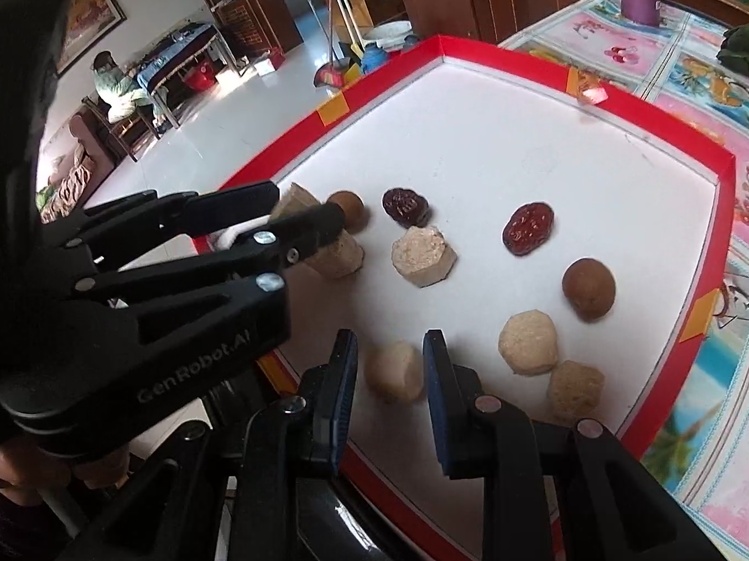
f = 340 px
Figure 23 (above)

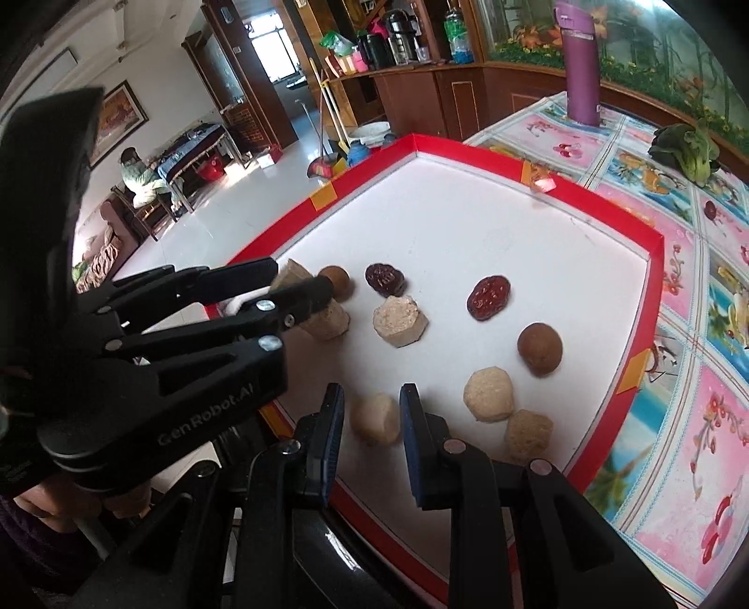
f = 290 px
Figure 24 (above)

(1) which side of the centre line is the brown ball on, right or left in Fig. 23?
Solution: Right.
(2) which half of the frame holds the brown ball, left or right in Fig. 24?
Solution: Right.
